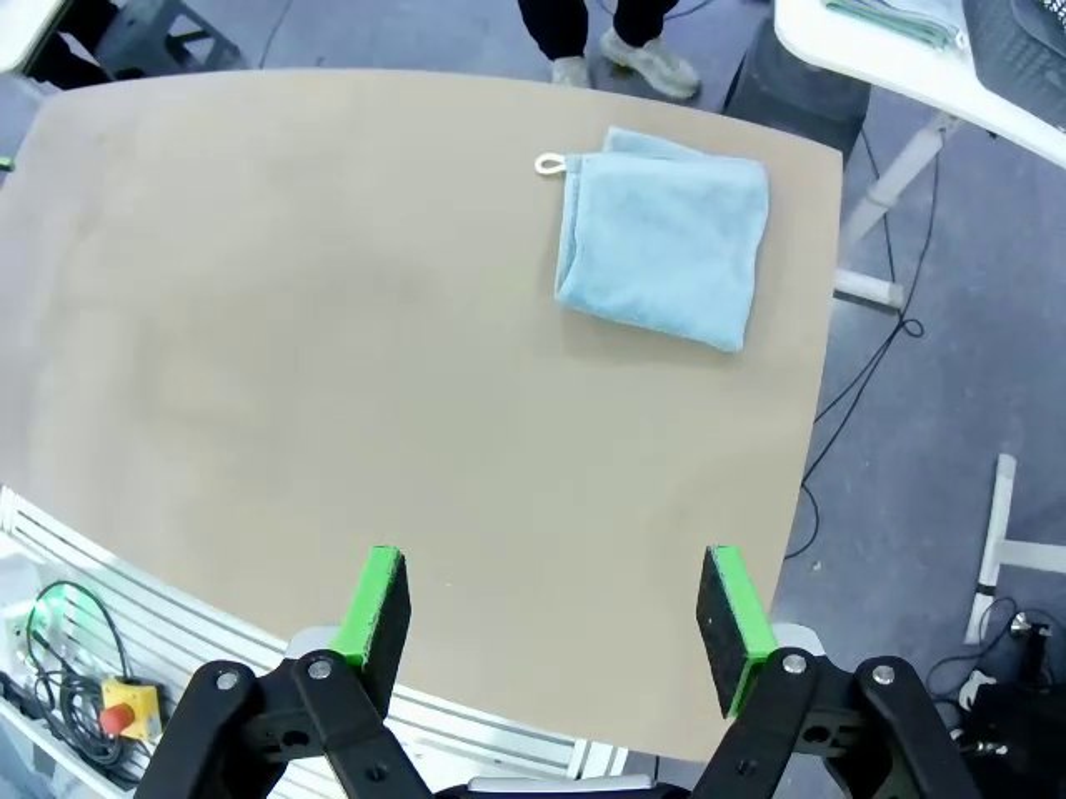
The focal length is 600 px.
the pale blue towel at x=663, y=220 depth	0.503 metres
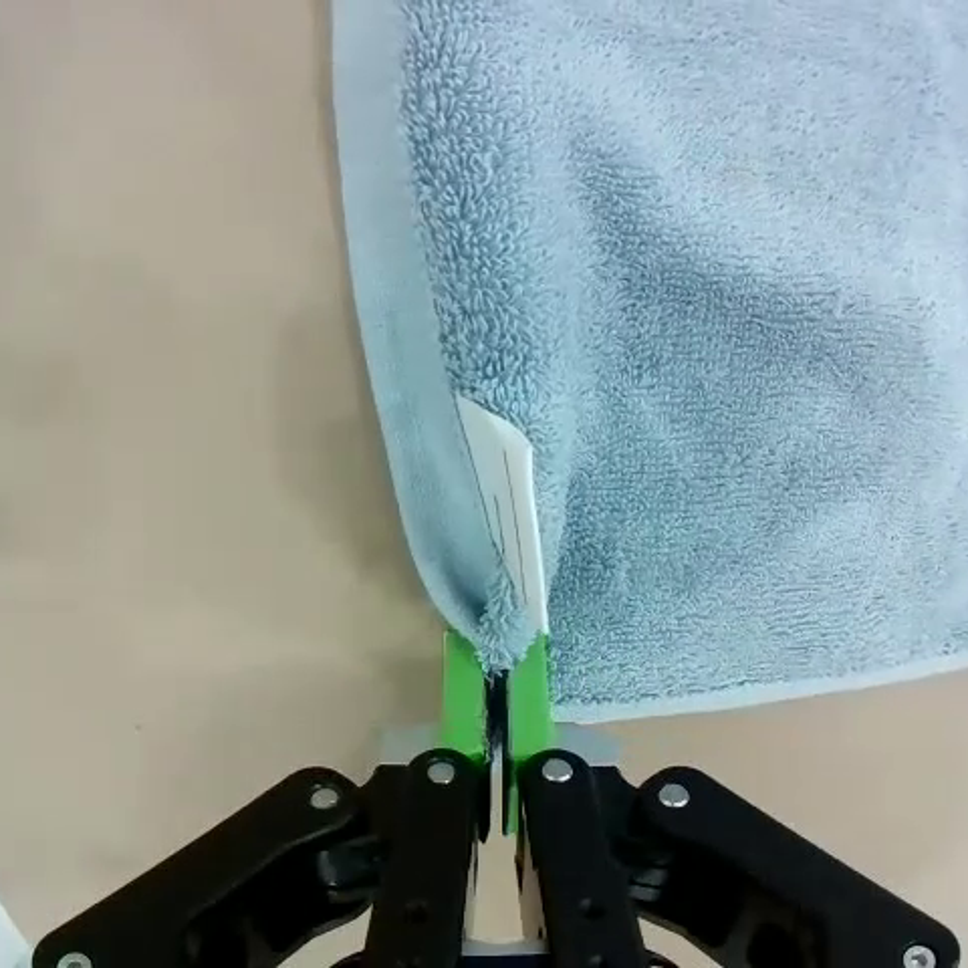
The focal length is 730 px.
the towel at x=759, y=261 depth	0.129 metres
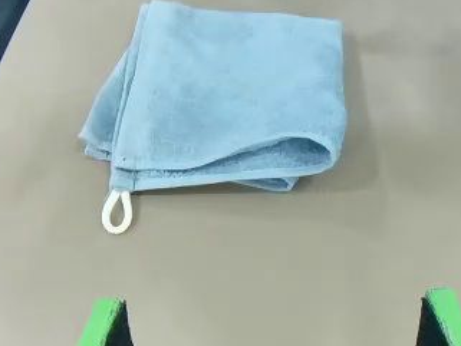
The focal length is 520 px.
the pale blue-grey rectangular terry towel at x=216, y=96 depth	0.417 metres
